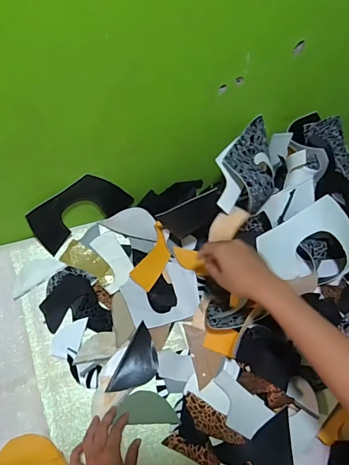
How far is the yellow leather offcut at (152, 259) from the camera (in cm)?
70.8
